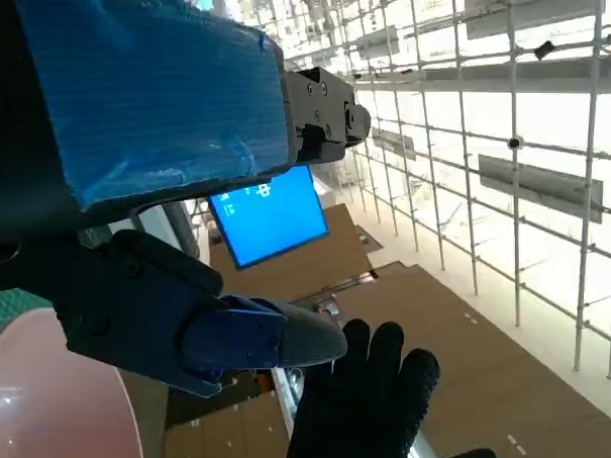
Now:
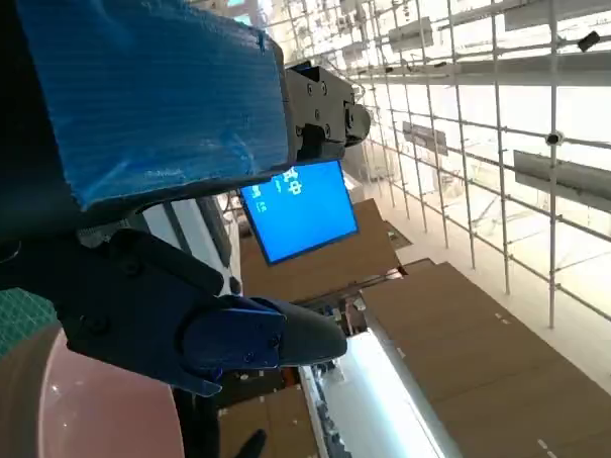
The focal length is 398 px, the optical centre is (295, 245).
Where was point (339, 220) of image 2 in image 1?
[309, 223]
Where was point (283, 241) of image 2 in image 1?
[252, 244]
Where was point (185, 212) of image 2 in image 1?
[150, 218]
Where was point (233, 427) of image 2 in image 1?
[205, 438]
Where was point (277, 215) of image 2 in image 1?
[246, 219]
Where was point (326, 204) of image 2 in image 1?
[296, 207]
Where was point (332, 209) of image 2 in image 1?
[302, 212]
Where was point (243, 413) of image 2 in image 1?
[217, 422]
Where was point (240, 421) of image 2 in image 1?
[214, 431]
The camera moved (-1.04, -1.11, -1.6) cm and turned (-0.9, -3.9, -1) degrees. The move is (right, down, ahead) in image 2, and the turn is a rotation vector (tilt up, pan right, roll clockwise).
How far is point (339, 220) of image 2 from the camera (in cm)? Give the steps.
In image 1: (309, 223)
Lens distortion: small
With the camera's turn undone = (309, 223) rotated by (0.9, 3.9, 1) degrees = (337, 217)
Disparity in y = 217 − 220 = -3 px, too small to triangulate
Depth by eye ≈ 142.9 cm
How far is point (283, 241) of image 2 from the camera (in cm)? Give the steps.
In image 1: (252, 244)
Lens distortion: small
With the camera's turn undone = (252, 244) rotated by (0.9, 3.9, 1) degrees = (279, 237)
Disparity in x = 279 − 283 = -4 px, too small to triangulate
Depth by eye ≈ 141.6 cm
